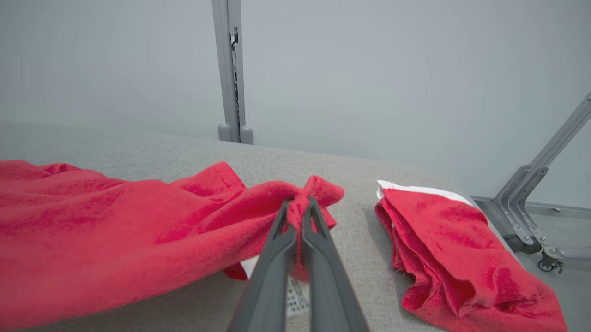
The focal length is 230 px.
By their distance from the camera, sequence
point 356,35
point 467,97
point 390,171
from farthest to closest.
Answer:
point 467,97, point 356,35, point 390,171

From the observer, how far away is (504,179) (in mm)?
808

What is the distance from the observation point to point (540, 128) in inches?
26.45

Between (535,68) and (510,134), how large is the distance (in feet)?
0.66

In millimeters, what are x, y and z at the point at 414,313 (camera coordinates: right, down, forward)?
(103, 110, 194)

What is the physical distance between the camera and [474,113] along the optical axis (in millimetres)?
664

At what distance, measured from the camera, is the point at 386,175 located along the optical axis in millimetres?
387

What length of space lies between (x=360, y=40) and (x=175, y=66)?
0.51m

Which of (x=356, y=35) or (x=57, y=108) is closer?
(x=356, y=35)

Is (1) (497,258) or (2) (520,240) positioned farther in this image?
(2) (520,240)

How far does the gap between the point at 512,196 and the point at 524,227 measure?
0.391ft

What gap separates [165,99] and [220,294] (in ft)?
2.31

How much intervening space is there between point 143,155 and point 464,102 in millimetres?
805

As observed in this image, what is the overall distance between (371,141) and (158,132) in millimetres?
715

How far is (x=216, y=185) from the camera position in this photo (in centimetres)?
27.1

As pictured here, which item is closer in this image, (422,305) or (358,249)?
(422,305)

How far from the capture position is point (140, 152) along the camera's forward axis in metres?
0.35

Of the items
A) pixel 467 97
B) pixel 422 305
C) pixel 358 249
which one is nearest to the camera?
pixel 422 305

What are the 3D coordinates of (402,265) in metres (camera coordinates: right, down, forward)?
(0.105, 0.078, 0.221)

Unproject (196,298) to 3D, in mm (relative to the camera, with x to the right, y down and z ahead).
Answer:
(-84, 97, 195)

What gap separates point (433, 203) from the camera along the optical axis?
264 mm

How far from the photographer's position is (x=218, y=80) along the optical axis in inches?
26.06

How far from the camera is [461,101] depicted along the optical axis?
64.6 cm
